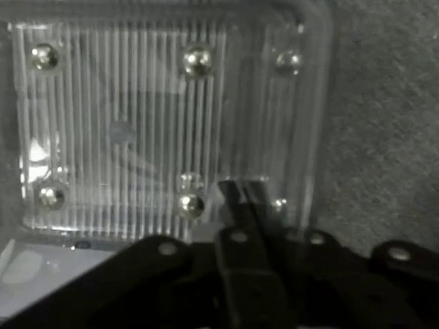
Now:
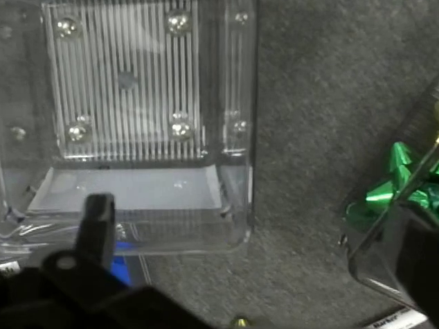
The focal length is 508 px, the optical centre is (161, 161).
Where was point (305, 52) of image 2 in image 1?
[352, 121]
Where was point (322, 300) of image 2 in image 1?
out of view
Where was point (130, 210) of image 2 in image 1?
hidden
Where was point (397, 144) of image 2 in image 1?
out of view
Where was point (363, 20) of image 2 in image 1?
[426, 79]
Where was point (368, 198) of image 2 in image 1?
out of view
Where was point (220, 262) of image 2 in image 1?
out of view
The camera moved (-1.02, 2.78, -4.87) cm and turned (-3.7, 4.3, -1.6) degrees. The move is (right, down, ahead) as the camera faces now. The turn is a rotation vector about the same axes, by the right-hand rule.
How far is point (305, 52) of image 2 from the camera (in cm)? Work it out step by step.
Match in image 1: (352, 121)
Lens distortion: small
Without the rotation = (352, 121) rotated by (3.7, -4.3, 1.6) degrees = (312, 94)
Disparity in y = 94 - 52 = 42 px
Pixels from centre = 94 - 161 = -67 px
Depth = (focal length · move down - pixels from centre · move ahead) / disparity = (508 · 2.78 - (-67) · (-4.87)) / 42 = (1412.24 - 326.29) / 42 = 1085.95 / 42 = 25.9 cm
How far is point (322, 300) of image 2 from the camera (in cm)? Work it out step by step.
Match in image 1: out of view, so can't triangulate
Estimated depth ≈ 31.0 cm
